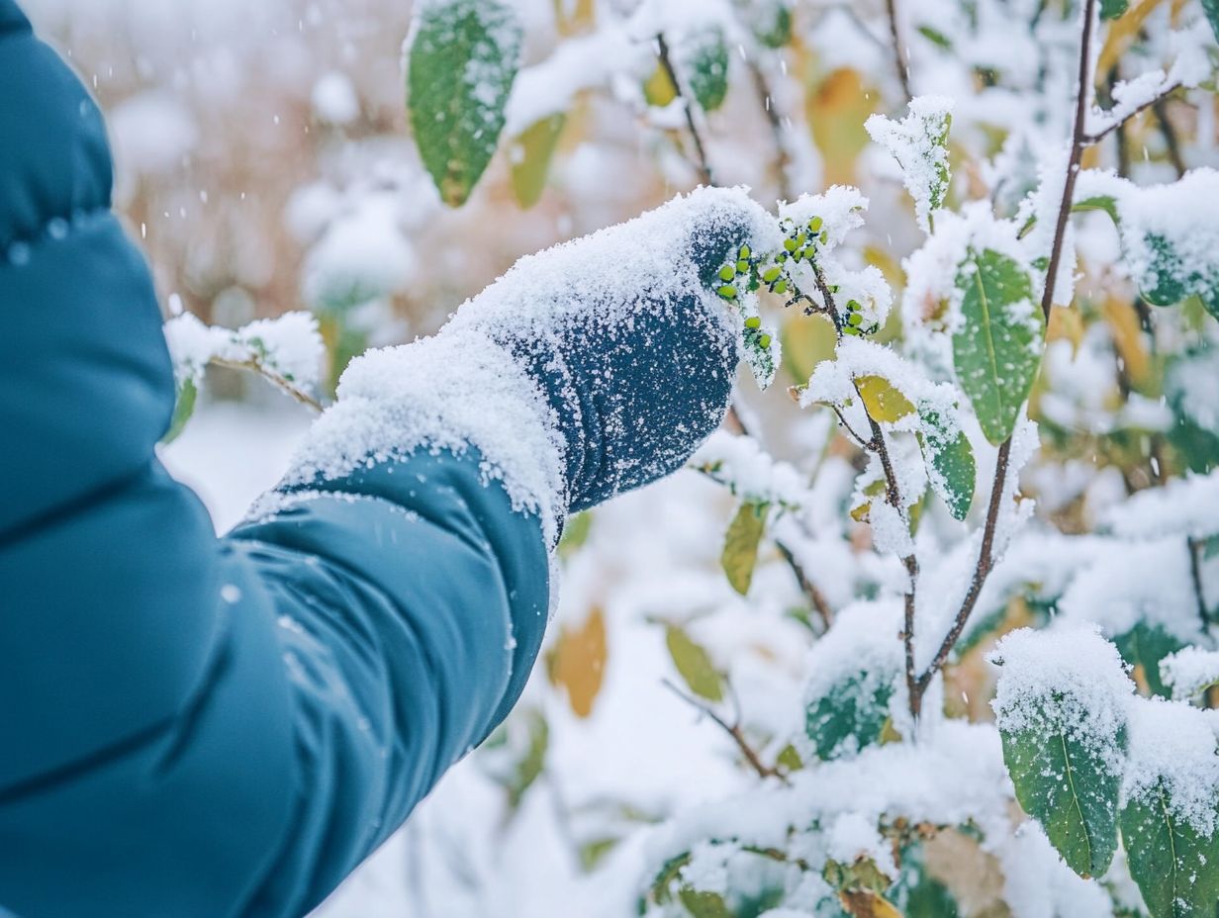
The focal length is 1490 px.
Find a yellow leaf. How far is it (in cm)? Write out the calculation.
Pixel: (840, 122)
Endpoints: (837, 183), (842, 67)
Apparent size = √((842 - 837)² + (183 - 67)²) = 116 px
Real size ≈ 6.7 cm
Depth = focal length × real size / apparent size = 1490 × 6.7 / 116 = 86.1 cm
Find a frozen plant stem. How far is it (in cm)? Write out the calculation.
Pixel: (688, 110)
Endpoints: (660, 35), (712, 184)
Apparent size = √((712 - 660)² + (184 - 35)²) = 158 px
Real size ≈ 7.8 cm
Depth = focal length × real size / apparent size = 1490 × 7.8 / 158 = 73.6 cm
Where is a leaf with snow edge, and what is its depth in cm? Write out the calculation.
Pixel: (1065, 736)
Endpoints: (1047, 632), (1086, 875)
Apparent size = √((1086 - 1047)² + (875 - 632)²) = 246 px
Real size ≈ 8.7 cm
Depth = focal length × real size / apparent size = 1490 × 8.7 / 246 = 52.7 cm
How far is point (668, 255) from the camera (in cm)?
54.2
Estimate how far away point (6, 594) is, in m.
0.395
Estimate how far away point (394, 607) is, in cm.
46.3
